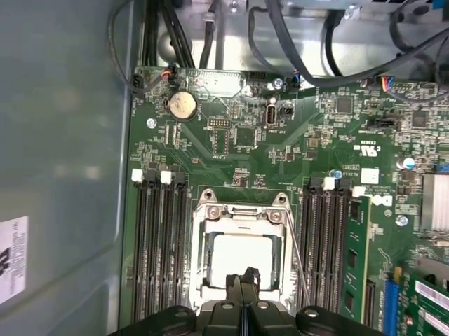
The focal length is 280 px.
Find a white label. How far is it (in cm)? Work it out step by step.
Pixel: (15, 229)
Edges: (14, 219), (14, 296)
Span in pixels = 296 − 219 = 77 px
Actual span ≈ 3.0 cm
Depth = focal length × actual span / span in pixels = 280 × 3.0 / 77 = 10.9 cm
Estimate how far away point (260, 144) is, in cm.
21.4
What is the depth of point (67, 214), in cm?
14.0
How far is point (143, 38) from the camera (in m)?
0.23
